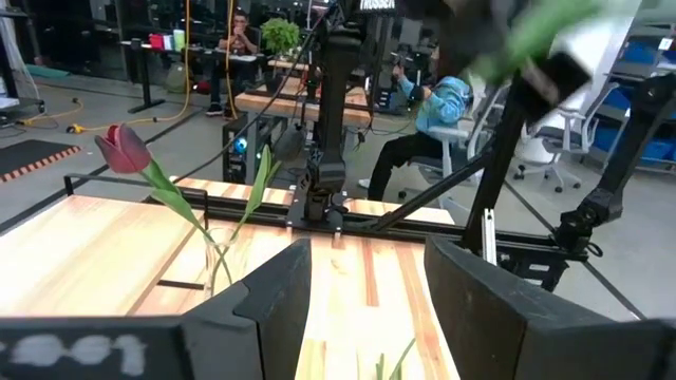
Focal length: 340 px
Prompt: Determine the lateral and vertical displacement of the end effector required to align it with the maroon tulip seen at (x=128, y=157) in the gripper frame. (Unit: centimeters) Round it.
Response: Left: 21 centimeters and down: 2 centimeters.

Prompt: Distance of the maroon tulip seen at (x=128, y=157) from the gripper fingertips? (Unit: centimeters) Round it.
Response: 30 centimeters.

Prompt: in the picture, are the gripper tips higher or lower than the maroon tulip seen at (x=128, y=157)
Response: Lower.

